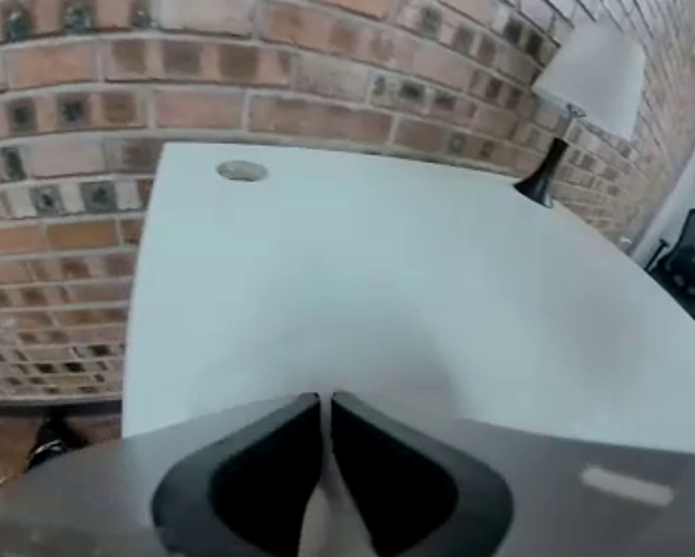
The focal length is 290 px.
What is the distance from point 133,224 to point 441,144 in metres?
0.554

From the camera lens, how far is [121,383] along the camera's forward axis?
0.606 meters

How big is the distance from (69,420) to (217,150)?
91.2cm

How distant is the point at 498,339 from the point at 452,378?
64mm

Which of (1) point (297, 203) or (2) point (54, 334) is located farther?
(2) point (54, 334)

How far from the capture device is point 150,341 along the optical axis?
0.132 meters

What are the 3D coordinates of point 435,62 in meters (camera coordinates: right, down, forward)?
(0.149, -0.342, 0.386)

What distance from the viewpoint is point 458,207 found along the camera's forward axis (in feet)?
1.264

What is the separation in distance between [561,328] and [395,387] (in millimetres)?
197

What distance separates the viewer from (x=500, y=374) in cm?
18.7

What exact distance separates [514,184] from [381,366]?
24.43 inches

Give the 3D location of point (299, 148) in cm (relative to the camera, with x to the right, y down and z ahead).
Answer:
(-6.8, -19.1, 39.3)

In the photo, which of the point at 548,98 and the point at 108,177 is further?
the point at 548,98

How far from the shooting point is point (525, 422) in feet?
0.535

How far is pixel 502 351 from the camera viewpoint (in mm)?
204

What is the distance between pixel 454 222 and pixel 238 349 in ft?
0.953

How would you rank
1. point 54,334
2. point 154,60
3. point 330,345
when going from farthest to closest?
1. point 54,334
2. point 154,60
3. point 330,345

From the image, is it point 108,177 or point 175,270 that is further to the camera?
point 108,177

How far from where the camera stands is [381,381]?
160 mm

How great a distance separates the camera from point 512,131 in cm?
55.8

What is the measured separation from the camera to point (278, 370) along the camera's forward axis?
0.147 m

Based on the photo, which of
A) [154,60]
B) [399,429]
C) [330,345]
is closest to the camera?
[399,429]

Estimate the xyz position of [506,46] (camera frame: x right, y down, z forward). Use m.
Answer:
(0.305, -0.415, 0.407)
